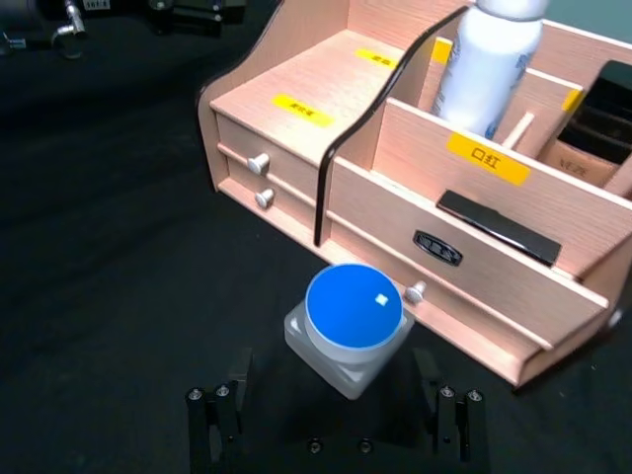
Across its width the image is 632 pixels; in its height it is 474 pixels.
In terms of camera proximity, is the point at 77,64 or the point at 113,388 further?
the point at 77,64

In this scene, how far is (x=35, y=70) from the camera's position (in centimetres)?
44.6

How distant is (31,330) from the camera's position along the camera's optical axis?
251mm

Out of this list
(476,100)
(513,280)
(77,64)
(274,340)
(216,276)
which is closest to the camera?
(513,280)

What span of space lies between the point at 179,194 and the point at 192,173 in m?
0.03

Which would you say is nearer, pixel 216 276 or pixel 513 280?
pixel 513 280

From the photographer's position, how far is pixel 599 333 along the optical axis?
172 millimetres

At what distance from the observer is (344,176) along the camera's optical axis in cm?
23.7

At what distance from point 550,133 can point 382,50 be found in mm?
159

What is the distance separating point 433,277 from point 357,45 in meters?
0.23

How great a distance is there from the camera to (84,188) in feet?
1.09

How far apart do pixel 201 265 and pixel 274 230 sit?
62mm

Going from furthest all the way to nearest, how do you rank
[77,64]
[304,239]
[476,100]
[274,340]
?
[77,64] > [304,239] > [274,340] > [476,100]

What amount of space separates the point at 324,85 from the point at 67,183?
0.24 metres

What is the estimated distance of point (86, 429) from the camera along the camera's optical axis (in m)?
0.22

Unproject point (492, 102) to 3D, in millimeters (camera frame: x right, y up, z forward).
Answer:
(104, 79, 224)

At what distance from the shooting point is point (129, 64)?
1.529 ft

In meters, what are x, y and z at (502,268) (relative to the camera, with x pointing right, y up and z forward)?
(0.098, -0.016, 0.202)

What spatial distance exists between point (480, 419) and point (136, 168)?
33.3 cm

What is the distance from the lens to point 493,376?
9.55 inches

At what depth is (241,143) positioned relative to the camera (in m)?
0.29

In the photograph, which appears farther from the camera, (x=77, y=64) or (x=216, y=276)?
(x=77, y=64)

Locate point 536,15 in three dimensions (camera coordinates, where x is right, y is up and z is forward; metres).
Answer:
(0.111, 0.111, 0.192)
